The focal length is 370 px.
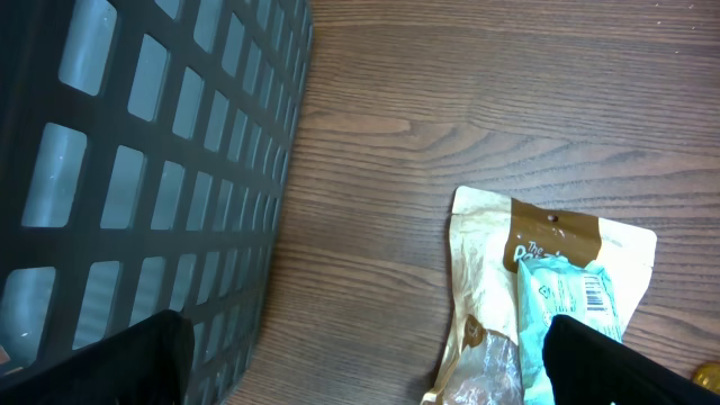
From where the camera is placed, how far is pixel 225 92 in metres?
0.16

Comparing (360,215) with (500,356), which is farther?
(360,215)

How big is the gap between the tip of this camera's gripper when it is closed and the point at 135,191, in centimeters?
8.3

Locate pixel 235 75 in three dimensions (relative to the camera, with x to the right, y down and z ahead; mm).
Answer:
(-58, -60, 170)

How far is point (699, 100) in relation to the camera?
0.28 m

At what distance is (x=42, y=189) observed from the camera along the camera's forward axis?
0.09 m

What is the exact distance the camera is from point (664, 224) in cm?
28.0

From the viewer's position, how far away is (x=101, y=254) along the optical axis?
0.351 ft

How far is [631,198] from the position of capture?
0.28 metres

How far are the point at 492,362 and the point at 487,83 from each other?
0.22 meters

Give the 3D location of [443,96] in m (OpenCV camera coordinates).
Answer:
(0.071, -0.093, 0.315)

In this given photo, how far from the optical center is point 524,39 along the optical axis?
0.31 m

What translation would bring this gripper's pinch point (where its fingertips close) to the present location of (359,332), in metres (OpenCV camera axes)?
(0.000, 0.075, 0.212)

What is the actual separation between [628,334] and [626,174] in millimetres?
124

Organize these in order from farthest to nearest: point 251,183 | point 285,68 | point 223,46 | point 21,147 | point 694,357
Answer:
point 694,357 → point 285,68 → point 251,183 → point 223,46 → point 21,147

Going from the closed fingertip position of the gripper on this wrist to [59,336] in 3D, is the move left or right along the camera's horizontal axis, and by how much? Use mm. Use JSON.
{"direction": "left", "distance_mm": 79}

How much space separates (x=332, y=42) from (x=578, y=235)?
0.27 m

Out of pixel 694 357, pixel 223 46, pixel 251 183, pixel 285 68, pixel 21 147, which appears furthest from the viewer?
pixel 694 357

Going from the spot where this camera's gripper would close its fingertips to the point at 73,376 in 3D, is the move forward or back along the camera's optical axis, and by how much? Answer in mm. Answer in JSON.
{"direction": "back", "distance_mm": 34}

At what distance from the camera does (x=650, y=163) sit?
0.28 m

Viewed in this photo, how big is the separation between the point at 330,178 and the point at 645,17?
0.29 meters

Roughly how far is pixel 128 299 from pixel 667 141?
369 mm

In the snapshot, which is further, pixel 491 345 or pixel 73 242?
pixel 491 345

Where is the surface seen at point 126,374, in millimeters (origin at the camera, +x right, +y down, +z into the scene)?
(-48, 35, 73)

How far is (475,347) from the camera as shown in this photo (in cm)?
25.6

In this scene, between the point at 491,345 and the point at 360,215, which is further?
the point at 360,215

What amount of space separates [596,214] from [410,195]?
14.8 cm
